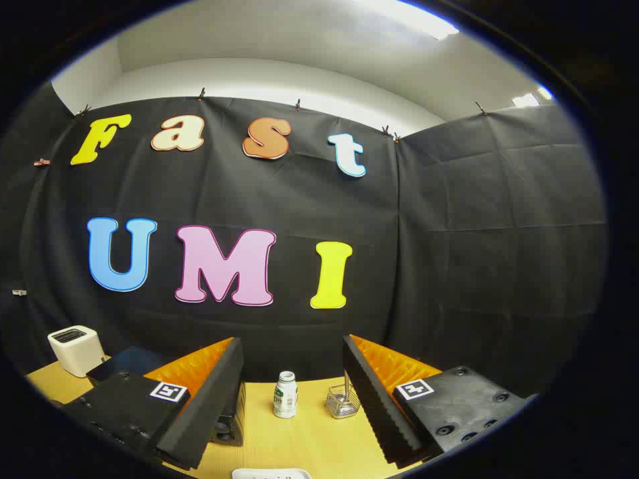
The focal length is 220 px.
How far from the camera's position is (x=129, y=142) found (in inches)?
22.27

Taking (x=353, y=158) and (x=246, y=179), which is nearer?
(x=246, y=179)

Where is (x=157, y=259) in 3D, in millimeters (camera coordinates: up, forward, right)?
(-74, 611, -565)

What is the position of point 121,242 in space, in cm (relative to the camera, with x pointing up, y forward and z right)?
(-0.2, 55.1, -71.4)

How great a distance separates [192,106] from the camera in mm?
693

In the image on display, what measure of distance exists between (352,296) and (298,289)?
0.248 m

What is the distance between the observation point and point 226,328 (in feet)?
2.236

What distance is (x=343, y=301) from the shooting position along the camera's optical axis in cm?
88.1

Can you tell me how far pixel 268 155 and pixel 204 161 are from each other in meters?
0.260

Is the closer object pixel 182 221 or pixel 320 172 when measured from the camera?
pixel 182 221

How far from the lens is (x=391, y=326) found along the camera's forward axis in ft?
3.129

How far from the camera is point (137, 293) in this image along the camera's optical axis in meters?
0.560

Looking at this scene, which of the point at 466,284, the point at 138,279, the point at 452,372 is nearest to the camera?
the point at 452,372

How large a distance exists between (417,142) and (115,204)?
145.3 cm

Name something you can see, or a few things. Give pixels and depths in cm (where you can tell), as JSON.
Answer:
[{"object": "yellow wooden table", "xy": [303, 446]}, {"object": "white toaster", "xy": [76, 349]}, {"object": "white plate", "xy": [270, 473]}, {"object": "small white bottle", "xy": [285, 394], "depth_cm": 37.7}, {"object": "small wire basket", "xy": [343, 401]}, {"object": "dark box-shaped appliance", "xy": [228, 428]}]

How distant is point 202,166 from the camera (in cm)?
70.7

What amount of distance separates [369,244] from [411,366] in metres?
0.889

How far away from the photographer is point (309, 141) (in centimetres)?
90.1
